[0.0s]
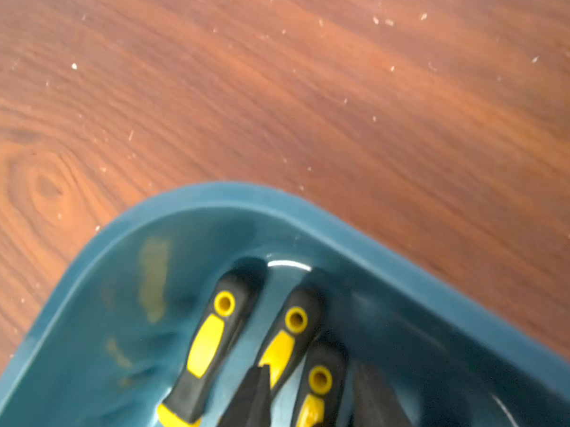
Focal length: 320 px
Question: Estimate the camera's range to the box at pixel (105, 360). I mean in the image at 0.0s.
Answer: 11.3 cm

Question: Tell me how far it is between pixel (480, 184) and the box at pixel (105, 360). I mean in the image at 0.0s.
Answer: 15.6 cm

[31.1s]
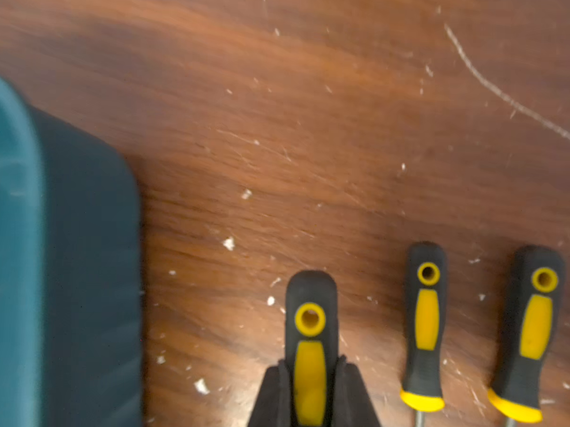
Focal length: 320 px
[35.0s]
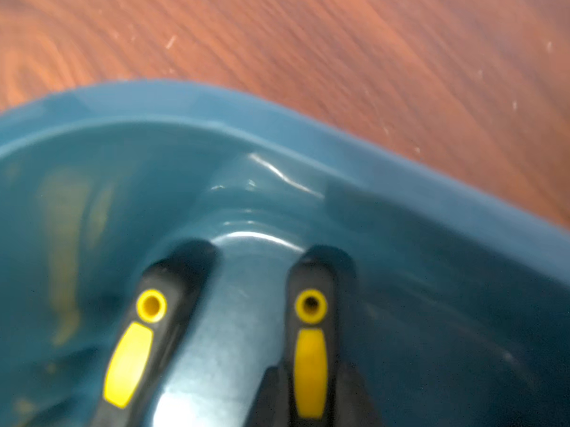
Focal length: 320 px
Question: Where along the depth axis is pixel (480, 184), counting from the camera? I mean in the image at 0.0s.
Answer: 13.1 cm

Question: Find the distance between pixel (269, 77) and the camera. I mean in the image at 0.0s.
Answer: 15.9 cm

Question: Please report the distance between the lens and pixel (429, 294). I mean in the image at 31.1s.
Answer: 13.0 cm

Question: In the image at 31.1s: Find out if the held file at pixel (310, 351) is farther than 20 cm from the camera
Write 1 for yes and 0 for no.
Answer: 0

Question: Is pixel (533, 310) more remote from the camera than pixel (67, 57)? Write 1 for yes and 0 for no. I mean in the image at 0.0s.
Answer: 0

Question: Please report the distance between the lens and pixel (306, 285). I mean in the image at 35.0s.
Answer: 8.5 cm

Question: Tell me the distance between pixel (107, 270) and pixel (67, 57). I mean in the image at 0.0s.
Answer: 16.1 cm

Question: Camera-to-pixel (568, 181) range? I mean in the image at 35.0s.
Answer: 10.6 cm

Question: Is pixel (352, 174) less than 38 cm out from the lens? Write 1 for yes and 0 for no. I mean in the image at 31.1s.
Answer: 1

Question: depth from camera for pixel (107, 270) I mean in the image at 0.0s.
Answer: 9.3 cm

